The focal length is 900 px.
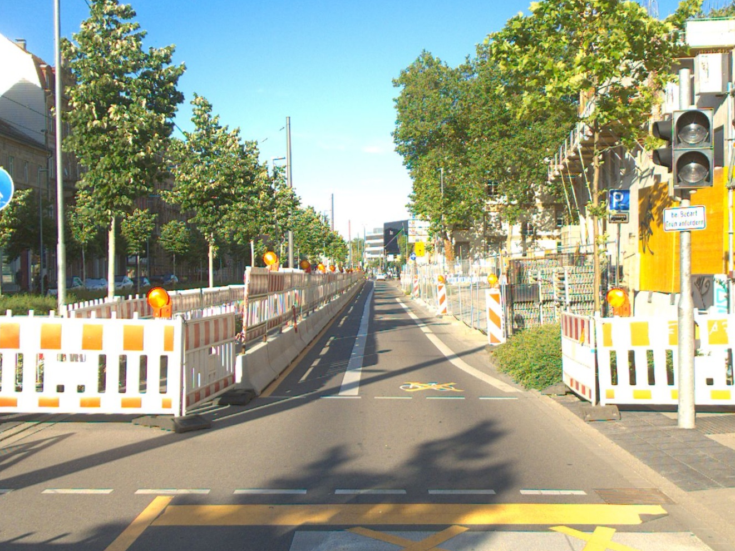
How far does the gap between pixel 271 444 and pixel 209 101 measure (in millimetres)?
19600

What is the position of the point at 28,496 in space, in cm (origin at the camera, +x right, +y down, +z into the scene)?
(-239, 149, 645)

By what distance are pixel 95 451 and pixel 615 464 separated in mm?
4493

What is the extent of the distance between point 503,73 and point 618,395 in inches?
302

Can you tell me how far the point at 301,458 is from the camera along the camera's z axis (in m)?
7.65

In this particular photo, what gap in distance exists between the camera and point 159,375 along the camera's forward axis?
45.6 ft

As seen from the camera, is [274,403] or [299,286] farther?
[299,286]

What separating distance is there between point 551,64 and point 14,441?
440 inches

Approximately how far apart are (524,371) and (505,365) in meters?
1.80

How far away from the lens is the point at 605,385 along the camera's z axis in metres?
11.7

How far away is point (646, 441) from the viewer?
8.34 meters

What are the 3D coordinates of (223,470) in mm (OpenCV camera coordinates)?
(-1139, 1476, 7202)

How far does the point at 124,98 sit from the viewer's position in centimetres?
1612

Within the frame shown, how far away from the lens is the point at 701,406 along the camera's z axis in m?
9.78

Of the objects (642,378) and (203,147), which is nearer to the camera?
(642,378)

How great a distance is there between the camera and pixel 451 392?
12096 millimetres

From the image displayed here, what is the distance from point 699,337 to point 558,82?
5797 mm

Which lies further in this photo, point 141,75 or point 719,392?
point 141,75

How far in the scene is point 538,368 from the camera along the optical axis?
12.7 m

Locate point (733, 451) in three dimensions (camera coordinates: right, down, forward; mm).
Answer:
(3164, 1450, 7639)

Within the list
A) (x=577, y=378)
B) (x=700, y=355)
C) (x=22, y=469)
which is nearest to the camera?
(x=22, y=469)

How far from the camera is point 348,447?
27.0 feet

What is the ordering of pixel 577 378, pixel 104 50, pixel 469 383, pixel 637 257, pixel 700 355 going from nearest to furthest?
pixel 577 378
pixel 700 355
pixel 469 383
pixel 104 50
pixel 637 257
